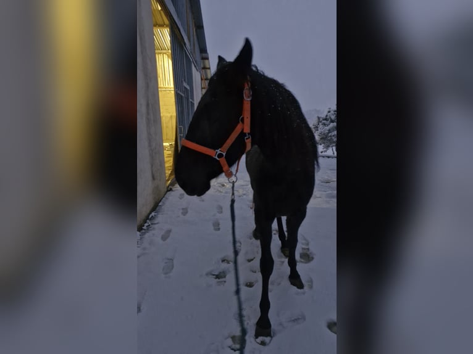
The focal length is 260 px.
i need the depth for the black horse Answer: 1.81 m
